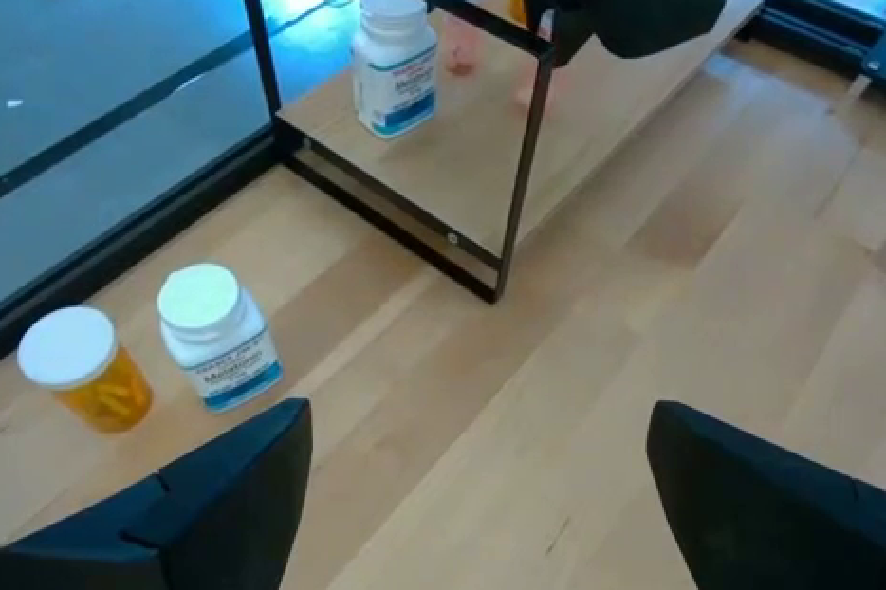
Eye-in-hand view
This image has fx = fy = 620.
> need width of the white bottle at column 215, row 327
roughly 4.7 cm
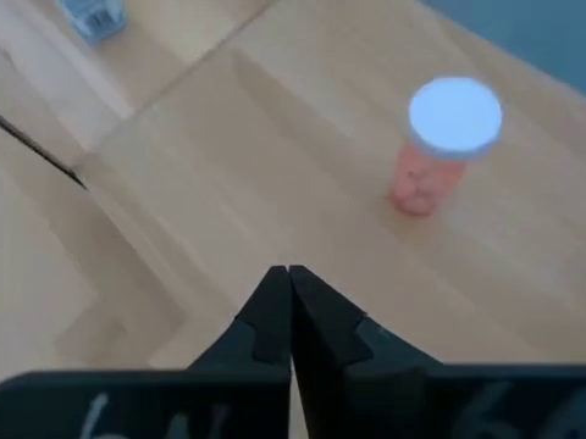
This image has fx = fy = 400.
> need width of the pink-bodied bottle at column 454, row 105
roughly 2.1 cm
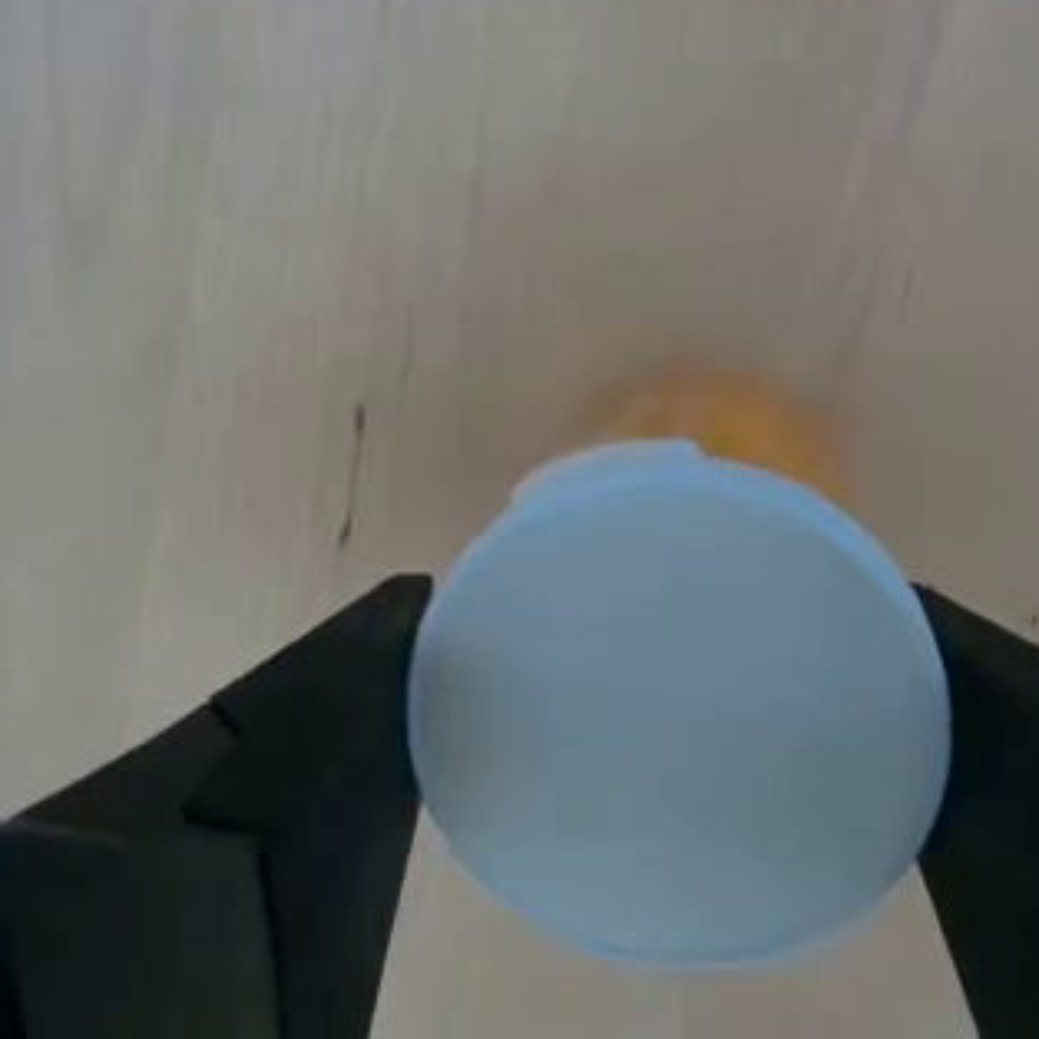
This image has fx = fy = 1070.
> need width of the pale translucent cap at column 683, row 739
roughly 4.5 cm
